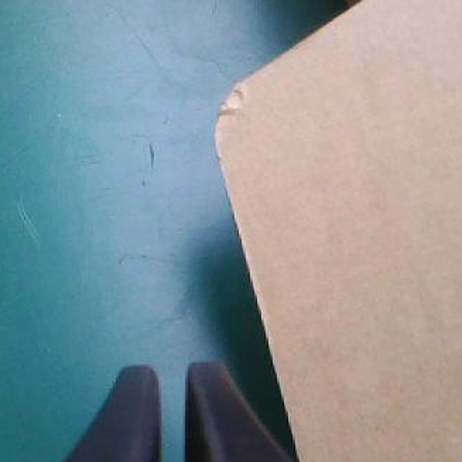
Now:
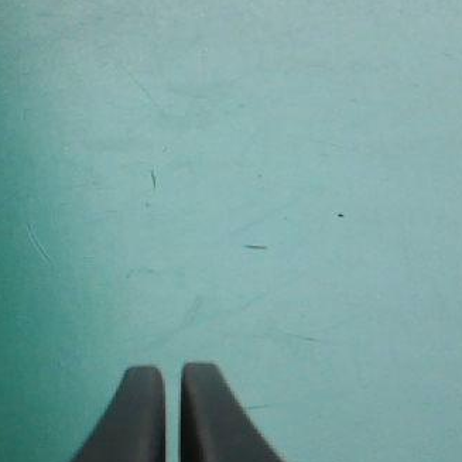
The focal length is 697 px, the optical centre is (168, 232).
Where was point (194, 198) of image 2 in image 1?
[193, 178]
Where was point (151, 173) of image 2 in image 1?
[150, 147]
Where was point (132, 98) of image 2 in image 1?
[133, 58]
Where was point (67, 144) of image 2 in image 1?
[61, 110]
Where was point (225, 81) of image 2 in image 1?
[235, 42]
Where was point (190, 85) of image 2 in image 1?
[197, 46]
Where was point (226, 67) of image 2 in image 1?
[238, 25]
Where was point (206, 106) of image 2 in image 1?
[213, 72]
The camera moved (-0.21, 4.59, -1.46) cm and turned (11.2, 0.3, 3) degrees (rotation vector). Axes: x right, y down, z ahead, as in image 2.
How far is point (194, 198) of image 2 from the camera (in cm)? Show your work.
In image 1: (193, 178)
Lens distortion: small
Corrected for the turn = (193, 178) rotated by (-11.2, -0.3, -3) degrees = (190, 314)
Disparity in y = 314 - 198 = 116 px
Pixels from centre = 314 - 232 = 82 px
Depth = (focal length * move down - pixels from centre * move ahead) / disparity = (697 * 4.59 - 82 * (-1.46)) / 116 = (3199.23 - (-119.72)) / 116 = 3318.95 / 116 = 28.6 cm
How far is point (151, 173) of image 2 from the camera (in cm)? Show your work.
In image 1: (150, 147)
Lens distortion: small
Corrected for the turn = (150, 147) rotated by (-11.2, -0.3, -3) degrees = (146, 285)
Disparity in y = 285 - 173 = 112 px
Pixels from centre = 285 - 232 = 53 px
Depth = (focal length * move down - pixels from centre * move ahead) / disparity = (697 * 4.59 - 53 * (-1.46)) / 112 = (3199.23 - (-77.38)) / 112 = 3276.61 / 112 = 29.3 cm
